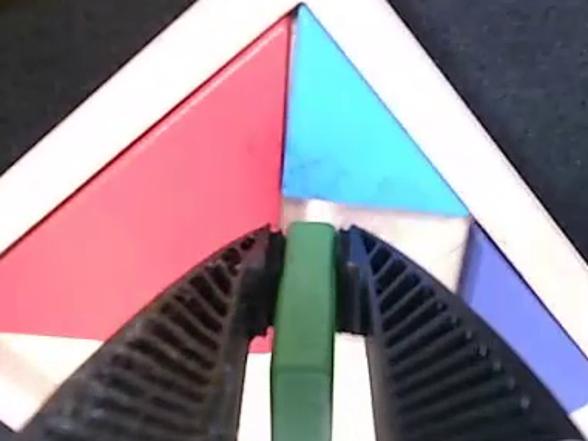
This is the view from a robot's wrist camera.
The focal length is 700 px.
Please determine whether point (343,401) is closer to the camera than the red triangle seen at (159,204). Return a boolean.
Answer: false
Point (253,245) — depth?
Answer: around 0.128 m
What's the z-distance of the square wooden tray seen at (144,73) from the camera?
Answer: around 0.126 m
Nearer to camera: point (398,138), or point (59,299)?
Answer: point (398,138)
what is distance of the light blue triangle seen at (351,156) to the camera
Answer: around 0.131 m
